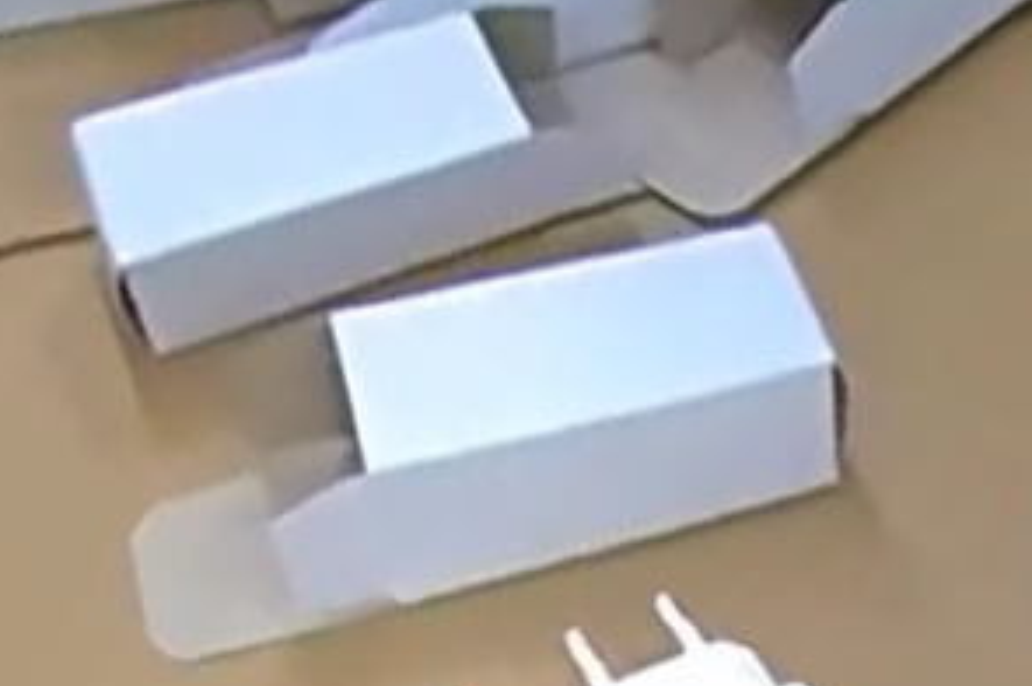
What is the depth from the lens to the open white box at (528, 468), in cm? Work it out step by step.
Edges: (130, 534), (833, 347)
True span across the view ≈ 13.8 cm
Span in pixels = √((833 − 130)² + (534 − 347)²) = 727 px
Focal length ≈ 2320 px
Distance = focal length × true span ÷ span in pixels = 2320 × 13.8 ÷ 727 = 44.0 cm
